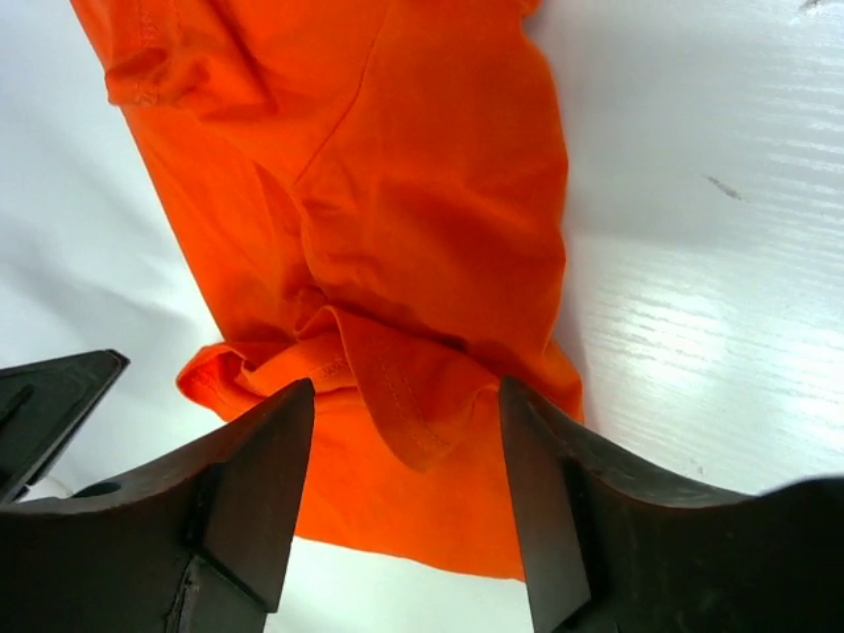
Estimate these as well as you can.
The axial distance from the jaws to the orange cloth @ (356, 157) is 84 mm.
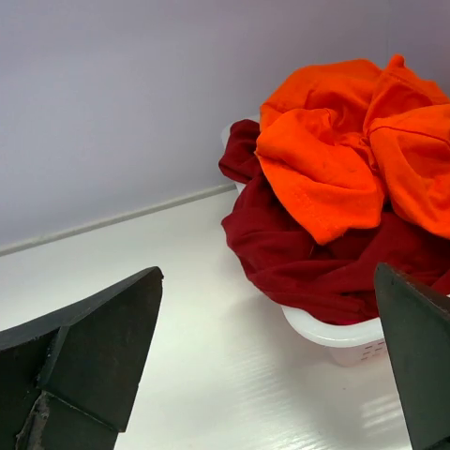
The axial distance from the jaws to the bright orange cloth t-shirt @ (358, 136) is 197 mm.
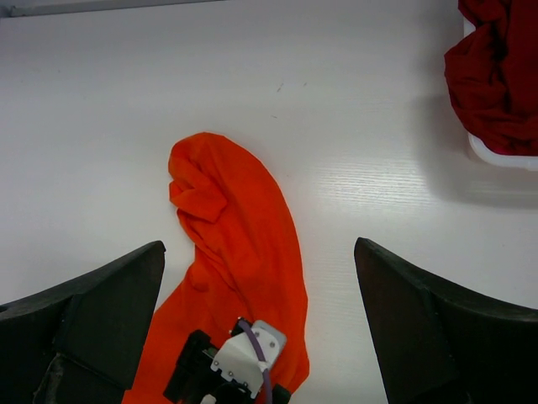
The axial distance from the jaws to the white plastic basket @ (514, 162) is 208 mm.
